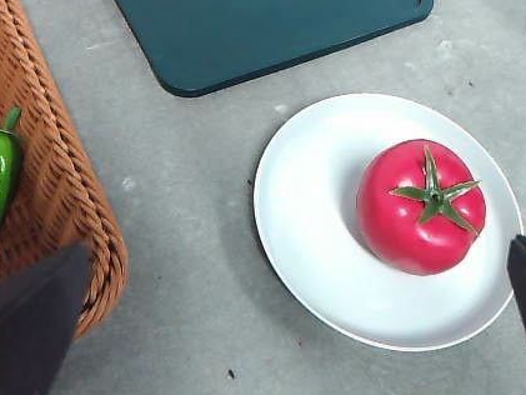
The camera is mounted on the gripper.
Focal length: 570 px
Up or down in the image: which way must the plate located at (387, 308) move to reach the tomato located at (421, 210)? up
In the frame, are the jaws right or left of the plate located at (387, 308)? left
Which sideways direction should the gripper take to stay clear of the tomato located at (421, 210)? left
